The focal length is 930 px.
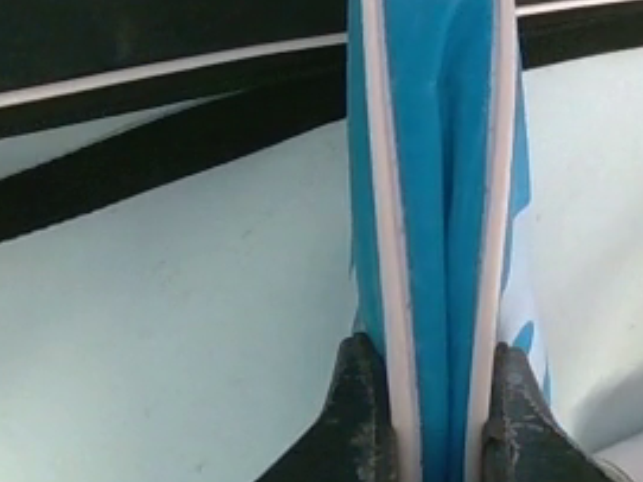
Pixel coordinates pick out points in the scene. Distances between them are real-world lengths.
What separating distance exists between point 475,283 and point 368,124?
26 mm

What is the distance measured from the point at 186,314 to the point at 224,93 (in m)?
0.076

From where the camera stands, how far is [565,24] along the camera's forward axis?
328 millimetres

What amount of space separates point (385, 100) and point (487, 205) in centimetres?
2.0

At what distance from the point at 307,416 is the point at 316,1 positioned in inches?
6.21

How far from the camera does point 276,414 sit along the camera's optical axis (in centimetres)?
34.6

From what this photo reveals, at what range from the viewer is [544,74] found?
0.349 metres

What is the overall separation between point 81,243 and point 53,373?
4.3 centimetres

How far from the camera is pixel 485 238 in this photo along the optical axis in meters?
0.113

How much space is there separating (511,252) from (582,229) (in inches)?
11.28

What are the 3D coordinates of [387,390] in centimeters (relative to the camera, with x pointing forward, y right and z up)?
(11.8, 0.9, -1.9)

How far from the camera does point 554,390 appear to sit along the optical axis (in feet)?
1.382

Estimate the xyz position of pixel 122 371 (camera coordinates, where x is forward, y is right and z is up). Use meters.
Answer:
(0.309, -0.063, -0.042)

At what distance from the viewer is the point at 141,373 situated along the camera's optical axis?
0.313 metres

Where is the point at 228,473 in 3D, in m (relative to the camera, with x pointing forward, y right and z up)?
(0.346, -0.033, -0.085)

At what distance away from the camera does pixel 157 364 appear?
0.315m

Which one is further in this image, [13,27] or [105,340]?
[105,340]

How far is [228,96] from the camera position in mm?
283

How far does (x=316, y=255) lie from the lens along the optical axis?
1.079ft
